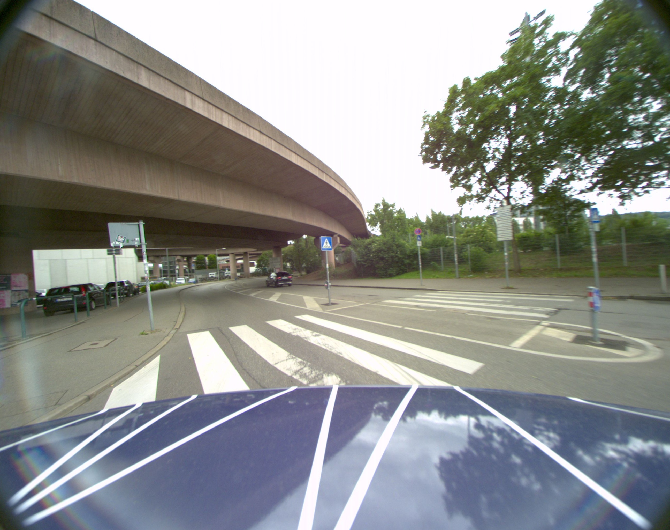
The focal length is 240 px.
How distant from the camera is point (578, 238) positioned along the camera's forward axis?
15.8m

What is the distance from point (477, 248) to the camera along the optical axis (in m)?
18.0

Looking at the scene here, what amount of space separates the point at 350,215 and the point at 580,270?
2337cm

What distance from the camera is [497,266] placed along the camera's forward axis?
1806 centimetres

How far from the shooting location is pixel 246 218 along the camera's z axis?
17.2 meters

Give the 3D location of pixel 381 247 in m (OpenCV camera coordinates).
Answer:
(4.42, -1.93, 23.08)

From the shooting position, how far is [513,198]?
52.0 feet

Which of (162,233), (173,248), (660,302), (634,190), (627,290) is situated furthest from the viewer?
(173,248)

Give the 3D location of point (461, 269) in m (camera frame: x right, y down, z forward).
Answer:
(10.42, 0.11, 19.54)

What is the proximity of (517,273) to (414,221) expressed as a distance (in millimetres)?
58352

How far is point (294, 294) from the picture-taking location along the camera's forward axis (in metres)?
16.2

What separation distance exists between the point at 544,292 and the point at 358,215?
82.8ft

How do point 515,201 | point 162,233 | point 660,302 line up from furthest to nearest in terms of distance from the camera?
point 162,233 → point 515,201 → point 660,302

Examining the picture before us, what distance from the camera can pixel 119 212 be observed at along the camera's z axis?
12.1 m

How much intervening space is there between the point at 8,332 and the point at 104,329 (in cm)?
472

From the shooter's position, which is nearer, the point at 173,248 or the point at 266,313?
the point at 266,313

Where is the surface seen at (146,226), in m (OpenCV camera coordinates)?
(-16.29, -3.55, 20.16)

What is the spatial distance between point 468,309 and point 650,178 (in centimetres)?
1267

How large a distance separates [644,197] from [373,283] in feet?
58.5

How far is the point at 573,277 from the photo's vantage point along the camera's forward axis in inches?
513

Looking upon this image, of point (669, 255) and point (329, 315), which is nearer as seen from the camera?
point (329, 315)

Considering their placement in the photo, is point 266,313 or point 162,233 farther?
point 162,233

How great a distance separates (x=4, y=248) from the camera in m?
13.9
